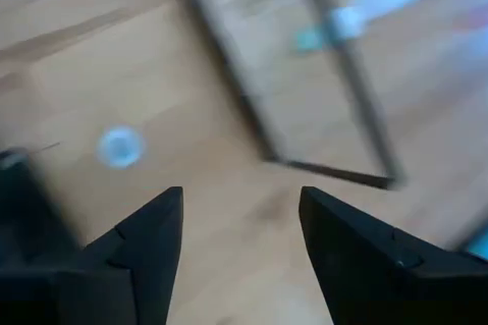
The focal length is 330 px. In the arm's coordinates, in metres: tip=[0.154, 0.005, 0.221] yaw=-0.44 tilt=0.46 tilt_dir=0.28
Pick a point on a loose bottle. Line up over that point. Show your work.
Loose bottle: at (119, 147)
Spot straight below the gripper: (140, 153)
Error right in the image ≈ -0.021 m
Error up in the image ≈ 0.007 m
Image right, in the arm's axes = (cos(yaw), sin(yaw)) = (cos(-0.44), sin(-0.44)) = (0.905, -0.426)
Image up, in the arm's axes = (-sin(yaw), cos(yaw)) = (0.426, 0.905)
Move = error right · image right + error up · image up = -0.021 · (0.905, -0.426) + 0.007 · (0.426, 0.905) = (-0.016, 0.015) m
New position = tip + move = (0.154, 0.005) + (-0.016, 0.015) = (0.138, 0.020) m
Distance to move = √((-0.016)² + 0.015²) = 0.022 m
Already lined up (within 0.02 m)? 0.022 ≥ 0.02, so no
